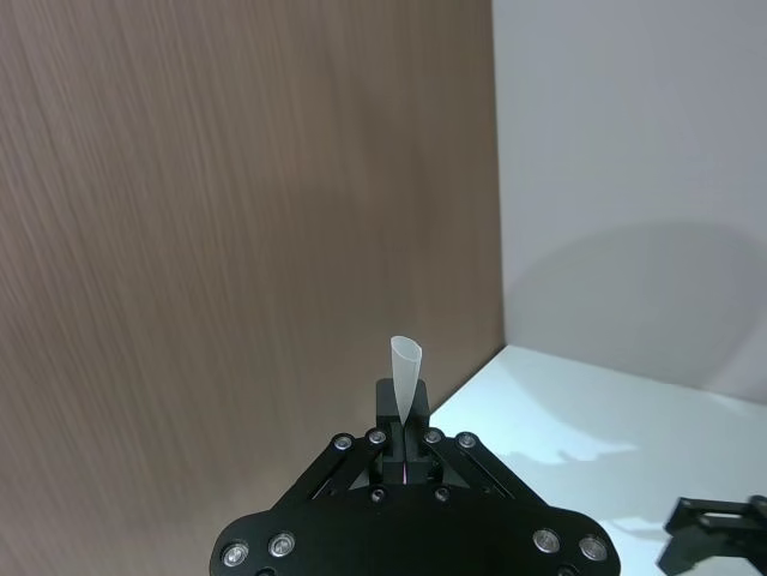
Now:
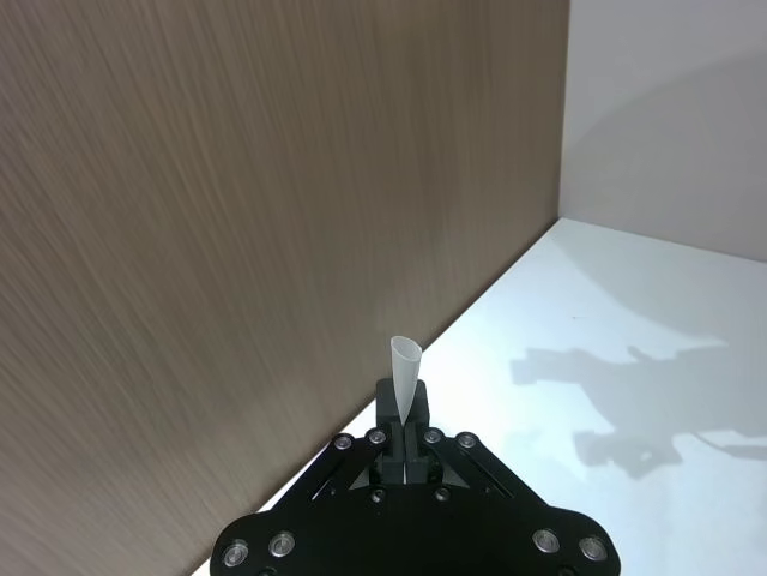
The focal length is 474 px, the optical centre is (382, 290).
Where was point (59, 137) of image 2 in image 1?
[138, 273]
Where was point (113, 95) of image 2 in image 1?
[175, 248]
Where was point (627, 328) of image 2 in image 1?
[558, 435]
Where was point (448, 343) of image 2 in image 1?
hidden
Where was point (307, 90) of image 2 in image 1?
[300, 245]
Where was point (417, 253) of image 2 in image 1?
[381, 368]
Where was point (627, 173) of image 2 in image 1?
[554, 308]
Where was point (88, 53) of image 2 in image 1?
[165, 224]
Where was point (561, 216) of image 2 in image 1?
[507, 343]
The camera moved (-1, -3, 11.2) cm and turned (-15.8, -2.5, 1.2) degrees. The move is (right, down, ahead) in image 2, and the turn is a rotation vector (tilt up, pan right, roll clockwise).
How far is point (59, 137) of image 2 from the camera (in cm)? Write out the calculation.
In image 1: (138, 273)
Lens distortion: small
With the camera's turn undone = (138, 273) rotated by (15.8, 2.5, -1.2) degrees = (151, 144)
Parallax in x = 151 - 59 = 92 px
Pixels from centre = 151 - 382 = -231 px
Depth = (focal length * move right - pixels from centre * move ahead) / parallax = (474 * (-1) - (-231) * 11.2) / 92 = (-474 - (-2587.2)) / 92 = 2113.2 / 92 = 23.0 cm
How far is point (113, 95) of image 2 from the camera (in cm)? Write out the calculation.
In image 1: (175, 248)
Lens distortion: small
With the camera's turn undone = (175, 248) rotated by (15.8, 2.5, -1.2) degrees = (185, 116)
Parallax in x = 185 - 113 = 72 px
Pixels from centre = 185 - 382 = -197 px
Depth = (focal length * move right - pixels from centre * move ahead) / parallax = (474 * (-1) - (-197) * 11.2) / 72 = (-474 - (-2206.4)) / 72 = 1732.4 / 72 = 24.1 cm
